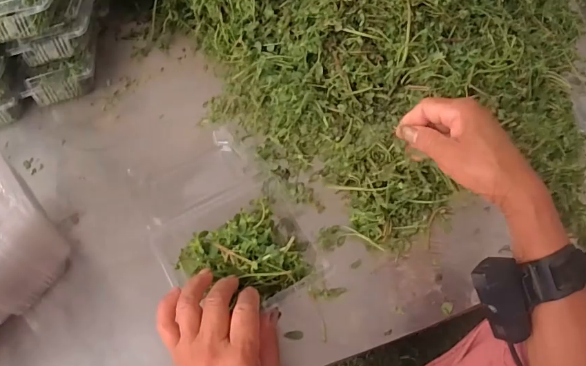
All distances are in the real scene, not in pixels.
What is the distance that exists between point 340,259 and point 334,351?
92mm

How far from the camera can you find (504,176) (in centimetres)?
29.1

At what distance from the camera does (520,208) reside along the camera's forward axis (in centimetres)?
28.9

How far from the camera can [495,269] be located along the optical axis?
0.291 meters

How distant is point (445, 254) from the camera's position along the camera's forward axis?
41.5cm

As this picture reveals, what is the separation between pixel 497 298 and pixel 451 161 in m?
0.113

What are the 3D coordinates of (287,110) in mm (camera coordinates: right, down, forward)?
(-7, -87, 508)

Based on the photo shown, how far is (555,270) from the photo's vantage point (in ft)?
0.897

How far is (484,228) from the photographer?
1.403 feet

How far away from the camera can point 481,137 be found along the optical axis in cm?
30.1

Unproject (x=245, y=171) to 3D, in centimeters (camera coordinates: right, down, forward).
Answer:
(-5.3, -1.3, 47.2)

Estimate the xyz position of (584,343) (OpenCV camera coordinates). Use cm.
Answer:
(22.9, 12.2, 25.8)

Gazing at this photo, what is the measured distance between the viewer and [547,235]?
0.279 m

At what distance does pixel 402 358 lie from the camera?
3.263 ft
